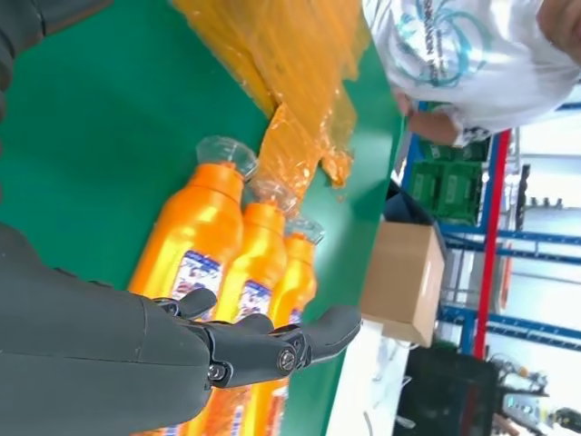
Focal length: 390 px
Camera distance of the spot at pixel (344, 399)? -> 75.8 centimeters
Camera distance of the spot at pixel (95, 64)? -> 29.6 centimeters
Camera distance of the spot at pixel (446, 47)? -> 77.6 centimeters
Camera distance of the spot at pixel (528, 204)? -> 505.4 centimeters
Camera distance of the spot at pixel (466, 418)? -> 180.0 centimeters
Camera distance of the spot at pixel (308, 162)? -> 56.1 centimeters
